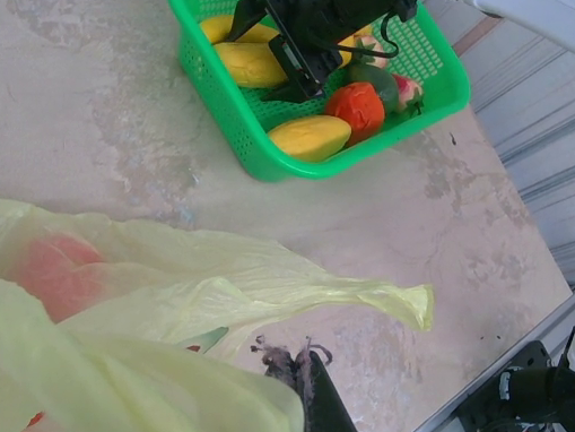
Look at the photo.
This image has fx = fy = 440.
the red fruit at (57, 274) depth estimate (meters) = 0.320
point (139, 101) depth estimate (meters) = 0.462
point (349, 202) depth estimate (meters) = 0.549
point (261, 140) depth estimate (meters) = 0.397
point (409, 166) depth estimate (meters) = 0.629
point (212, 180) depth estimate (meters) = 0.468
